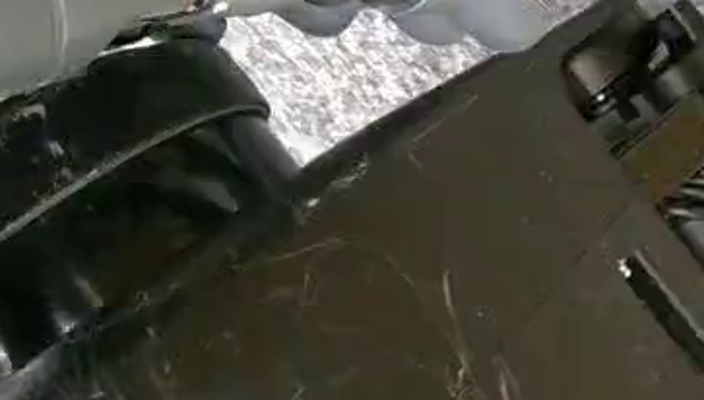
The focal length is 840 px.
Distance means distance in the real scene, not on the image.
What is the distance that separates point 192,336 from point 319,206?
0.034 metres

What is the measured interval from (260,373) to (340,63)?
1.508ft

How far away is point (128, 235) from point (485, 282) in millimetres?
68

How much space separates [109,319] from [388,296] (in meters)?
0.049

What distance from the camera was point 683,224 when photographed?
0.710 ft

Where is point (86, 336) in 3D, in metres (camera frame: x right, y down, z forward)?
(-0.043, 0.022, 0.132)

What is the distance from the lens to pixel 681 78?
21.6 centimetres

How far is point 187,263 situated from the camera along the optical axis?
5.55 inches

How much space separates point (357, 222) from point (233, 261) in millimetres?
25

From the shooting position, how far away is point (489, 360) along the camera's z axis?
15.4 centimetres

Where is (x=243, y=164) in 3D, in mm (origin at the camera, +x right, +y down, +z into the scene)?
(-21, -7, 163)

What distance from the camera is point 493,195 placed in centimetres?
17.3

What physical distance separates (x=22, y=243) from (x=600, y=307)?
113 mm

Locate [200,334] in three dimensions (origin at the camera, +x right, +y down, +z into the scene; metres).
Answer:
(-0.025, 0.022, 0.136)

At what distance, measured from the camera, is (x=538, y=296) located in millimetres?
166

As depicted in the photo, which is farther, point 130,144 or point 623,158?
point 623,158

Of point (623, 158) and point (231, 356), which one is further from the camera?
point (623, 158)

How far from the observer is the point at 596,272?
176 mm

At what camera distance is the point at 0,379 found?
0.439ft

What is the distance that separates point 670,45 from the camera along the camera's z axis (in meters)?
0.228
